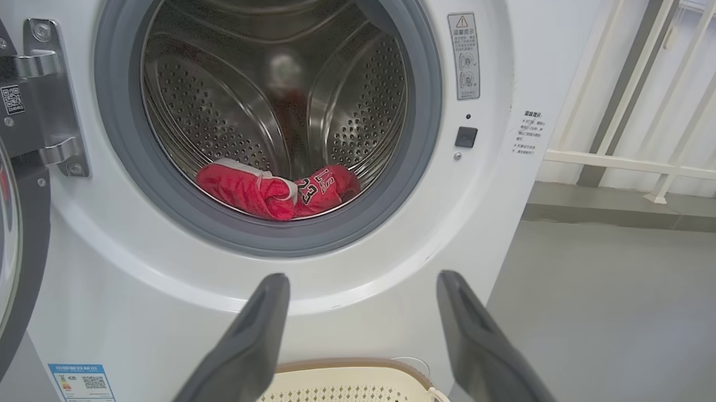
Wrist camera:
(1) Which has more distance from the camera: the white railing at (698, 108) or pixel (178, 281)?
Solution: white railing at (698, 108)
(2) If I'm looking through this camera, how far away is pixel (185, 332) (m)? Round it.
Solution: 0.46
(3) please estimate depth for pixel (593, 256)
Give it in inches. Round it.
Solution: 52
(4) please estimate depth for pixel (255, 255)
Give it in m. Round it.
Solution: 0.46
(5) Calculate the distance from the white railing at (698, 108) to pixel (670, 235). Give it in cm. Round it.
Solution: 55
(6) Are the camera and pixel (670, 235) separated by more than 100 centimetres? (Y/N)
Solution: Y
